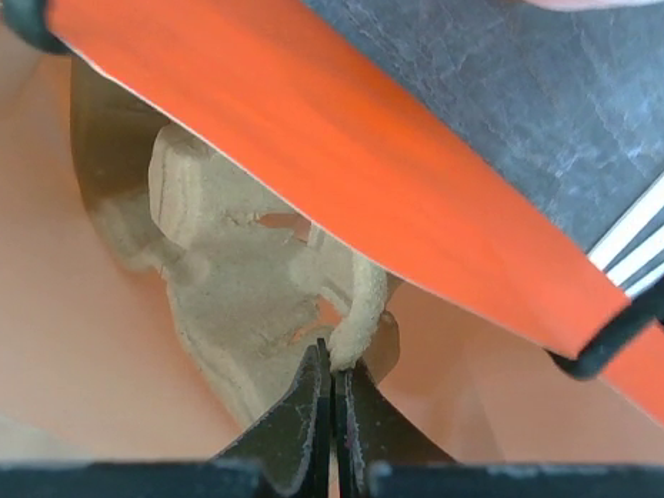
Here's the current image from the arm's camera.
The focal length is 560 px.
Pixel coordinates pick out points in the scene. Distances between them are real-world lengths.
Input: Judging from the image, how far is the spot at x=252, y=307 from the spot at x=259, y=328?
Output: Just about 0.9 cm.
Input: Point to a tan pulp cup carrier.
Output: x=232, y=254
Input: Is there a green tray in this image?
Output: No.
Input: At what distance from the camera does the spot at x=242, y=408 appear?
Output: It's roughly 17.0 cm from the lens.
